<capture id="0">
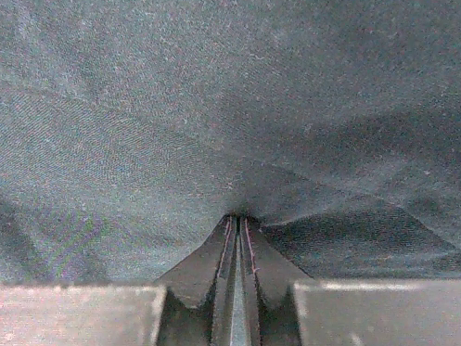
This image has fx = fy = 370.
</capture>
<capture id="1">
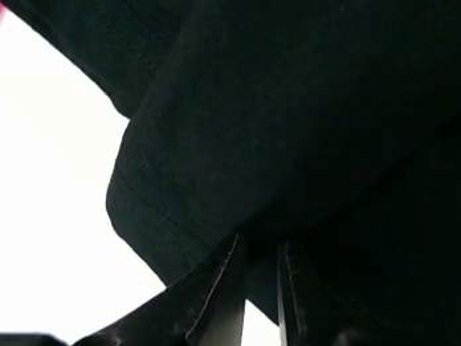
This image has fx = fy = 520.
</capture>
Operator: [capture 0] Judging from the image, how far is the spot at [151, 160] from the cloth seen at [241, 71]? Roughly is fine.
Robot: 2 inches.
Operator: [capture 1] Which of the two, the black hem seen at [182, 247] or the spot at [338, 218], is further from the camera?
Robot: The black hem seen at [182, 247].
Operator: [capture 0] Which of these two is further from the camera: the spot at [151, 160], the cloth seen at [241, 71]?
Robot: The spot at [151, 160].
